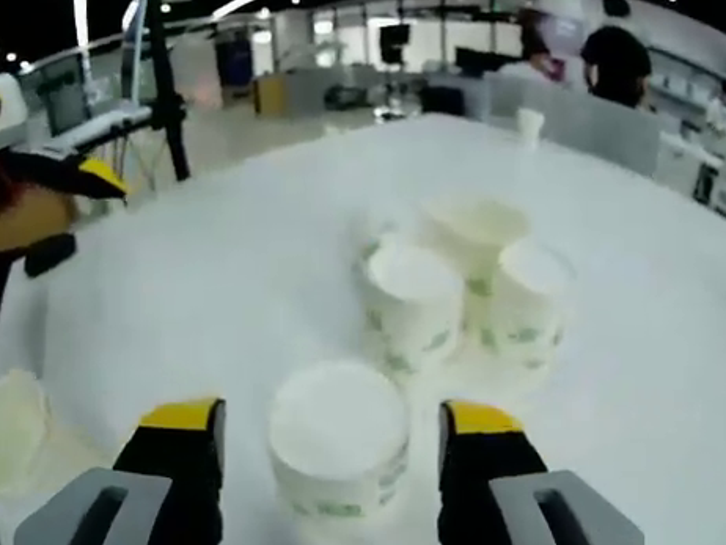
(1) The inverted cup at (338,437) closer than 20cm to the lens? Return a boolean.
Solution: True
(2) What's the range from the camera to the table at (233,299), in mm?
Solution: 280mm
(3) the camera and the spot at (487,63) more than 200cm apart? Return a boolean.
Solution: True
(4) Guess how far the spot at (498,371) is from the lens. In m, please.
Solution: 0.201m
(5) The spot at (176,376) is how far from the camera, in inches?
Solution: 8.2in
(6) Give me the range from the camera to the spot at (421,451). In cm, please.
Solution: 17.3cm
